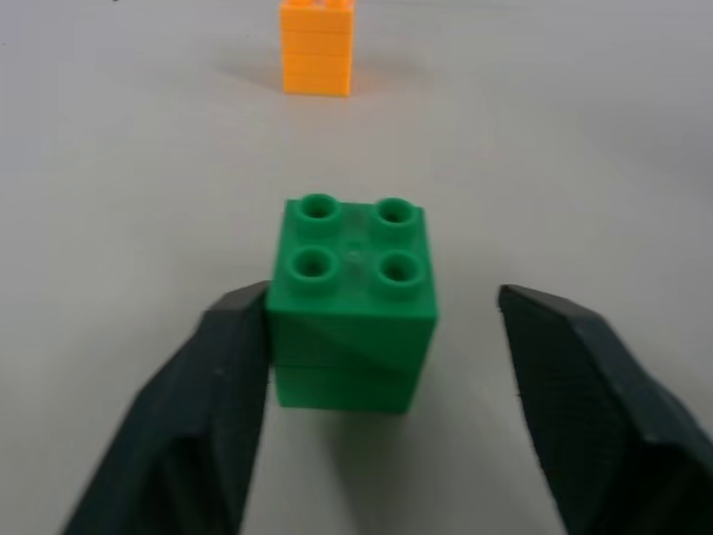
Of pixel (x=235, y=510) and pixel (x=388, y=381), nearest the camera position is pixel (x=235, y=510).
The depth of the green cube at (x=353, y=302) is 8.2 cm.
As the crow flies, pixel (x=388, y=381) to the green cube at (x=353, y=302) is 2.3 cm.
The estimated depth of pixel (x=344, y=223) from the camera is 9.8 cm.
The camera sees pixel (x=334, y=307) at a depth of 8.1 cm.
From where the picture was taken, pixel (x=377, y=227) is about 9.4 cm away.
